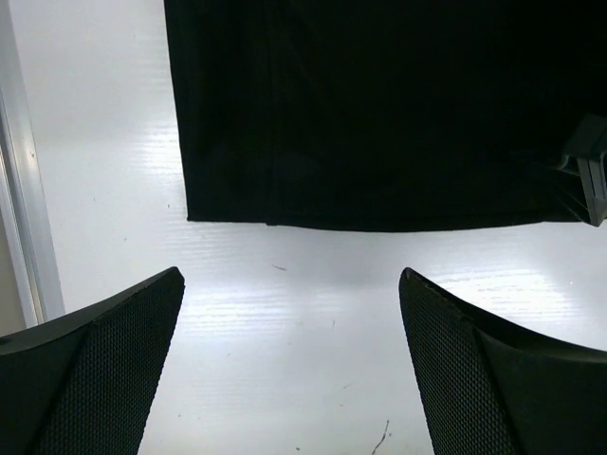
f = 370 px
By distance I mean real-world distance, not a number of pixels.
Give an estimate of the distance between point column 136, row 14 and point column 167, row 341.
=> 9.4 inches.
What depth does the camera see point column 505, row 385 at?
=> 2.7 inches.
Give me the depth of point column 584, row 255.
=> 12.7 inches.
Distance of point column 136, row 14 from the lens?
=> 10.1 inches.
